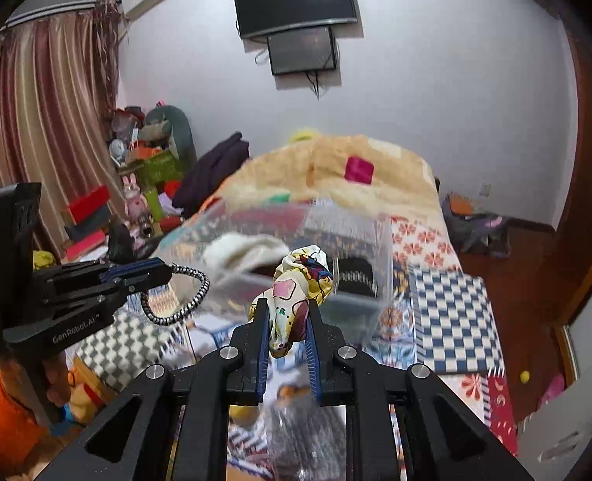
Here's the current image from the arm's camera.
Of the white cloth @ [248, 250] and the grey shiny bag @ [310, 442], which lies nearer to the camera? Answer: The grey shiny bag.
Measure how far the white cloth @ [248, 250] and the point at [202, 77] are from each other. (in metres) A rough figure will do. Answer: Roughly 1.72 m.
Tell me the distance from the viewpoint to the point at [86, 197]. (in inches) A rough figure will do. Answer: Roughly 33 in.
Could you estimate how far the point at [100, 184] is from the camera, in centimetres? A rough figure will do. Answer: Roughly 137 cm.
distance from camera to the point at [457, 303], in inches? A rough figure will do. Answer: Roughly 10 in.
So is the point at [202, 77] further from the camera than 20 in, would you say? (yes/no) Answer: Yes.
